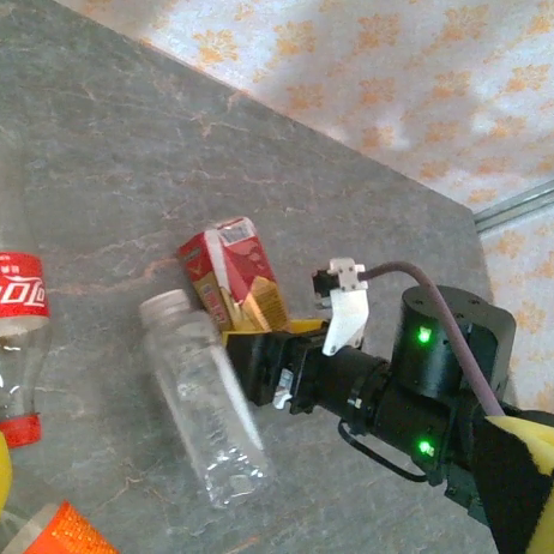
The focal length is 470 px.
Robot gripper question: is the orange label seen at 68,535 more than 15 centimetres from the fingertips in a straight line? Yes or no? -> yes
Could you work out how the bottle seen at 194,371 must move to reach the orange label seen at 68,535, in terms of the camera's left/right, up/down and forward/back? -> left: 7.1 centimetres, down: 8.5 centimetres and back: 7.2 centimetres
